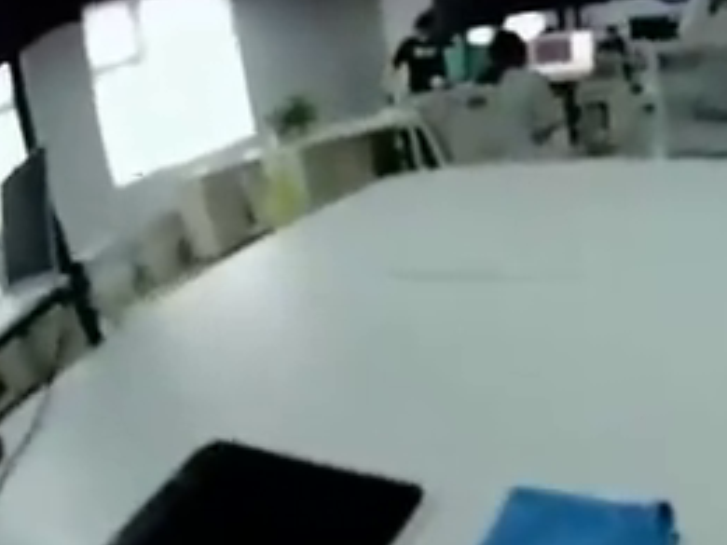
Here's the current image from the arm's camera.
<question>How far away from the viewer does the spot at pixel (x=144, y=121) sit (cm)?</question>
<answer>508.5 centimeters</answer>
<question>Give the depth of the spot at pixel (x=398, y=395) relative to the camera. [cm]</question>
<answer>45.5 centimeters</answer>
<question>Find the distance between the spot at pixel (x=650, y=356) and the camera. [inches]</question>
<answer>15.7 inches</answer>
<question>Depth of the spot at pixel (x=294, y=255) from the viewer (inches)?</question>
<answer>39.1 inches</answer>
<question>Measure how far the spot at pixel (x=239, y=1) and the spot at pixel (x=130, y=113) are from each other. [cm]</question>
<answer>166.1 centimeters</answer>
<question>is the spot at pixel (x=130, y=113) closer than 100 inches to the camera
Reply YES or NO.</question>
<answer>NO</answer>
